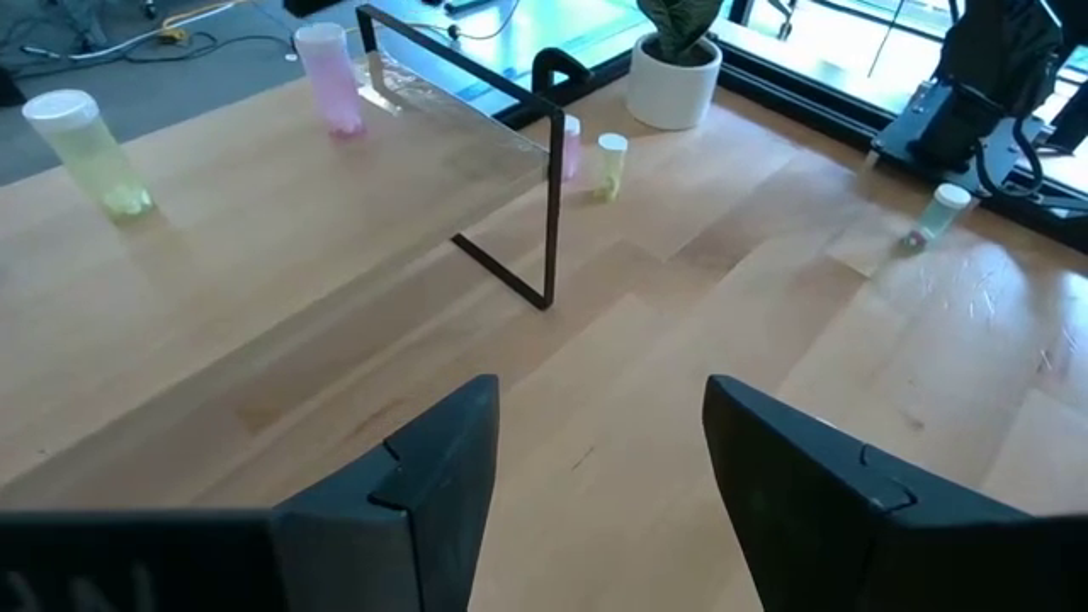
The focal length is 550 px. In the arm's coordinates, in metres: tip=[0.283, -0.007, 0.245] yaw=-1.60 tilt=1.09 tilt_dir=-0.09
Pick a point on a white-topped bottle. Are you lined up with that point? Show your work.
White-topped bottle: at (62, 113)
Where the gripper would land if lowered vertically: below the image
Gap right in the image ≈ -0.232 m
Gap up in the image ≈ 0.180 m
Image right, in the arm's axes = (cos(yaw), sin(yaw)) = (cos(-1.60), sin(-1.60)) = (-0.029, -1.000)
Image up, in the arm's axes = (-sin(yaw), cos(yaw)) = (1.000, -0.029)
Move = gap right · image right + gap up · image up = -0.232 · (-0.029, -1.000) + 0.180 · (1.000, -0.029) = (0.187, 0.227) m
New position = tip + move = (0.283, -0.007) + (0.187, 0.227) = (0.470, 0.220) m
Length of the move = √(0.187² + 0.227²) = 0.294 m
Lined up (within 0.02 m)? 0.294 ≥ 0.02, so no
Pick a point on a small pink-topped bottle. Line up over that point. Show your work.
Small pink-topped bottle: at (318, 36)
Where the gripper would land if lowered vertically: below the image
Gap right in the image ≈ -0.138 m
Gap up in the image ≈ 0.268 m
Image right, in the arm's axes = (cos(yaw), sin(yaw)) = (cos(-1.60), sin(-1.60)) = (-0.029, -1.000)
Image up, in the arm's axes = (-sin(yaw), cos(yaw)) = (1.000, -0.029)
Move = gap right · image right + gap up · image up = -0.138 · (-0.029, -1.000) + 0.268 · (1.000, -0.029) = (0.272, 0.130) m
New position = tip + move = (0.283, -0.007) + (0.272, 0.130) = (0.555, 0.123) m
Length of the move = √(0.272² + 0.130²) = 0.301 m
Lined up before moving (within 0.02 m)? 0.301 ≥ 0.02, so no
